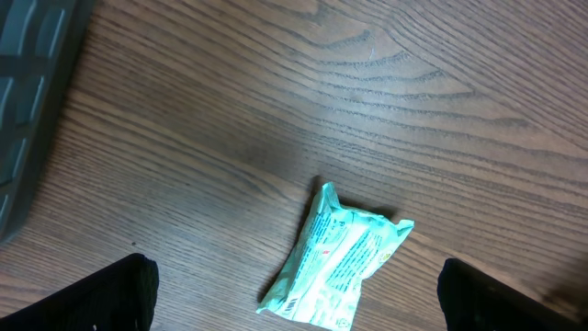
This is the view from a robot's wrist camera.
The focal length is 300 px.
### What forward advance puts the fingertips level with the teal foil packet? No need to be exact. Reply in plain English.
The teal foil packet is 10 cm ahead.

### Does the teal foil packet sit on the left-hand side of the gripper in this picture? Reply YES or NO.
NO

